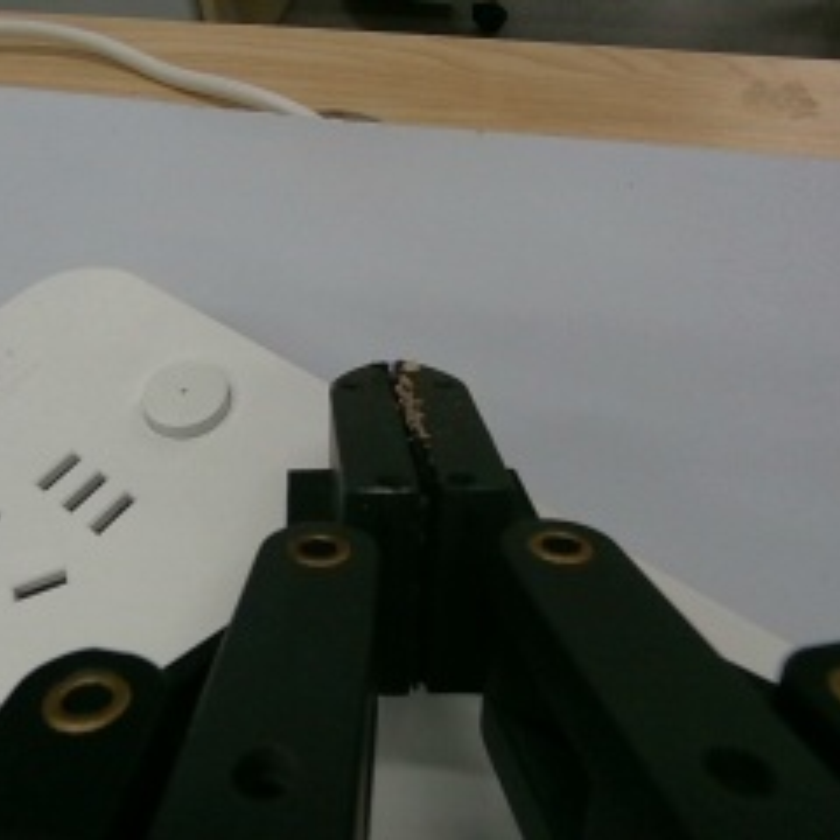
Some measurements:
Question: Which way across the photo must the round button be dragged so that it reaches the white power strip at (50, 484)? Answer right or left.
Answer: left

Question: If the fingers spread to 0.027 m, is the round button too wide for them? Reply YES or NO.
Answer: NO

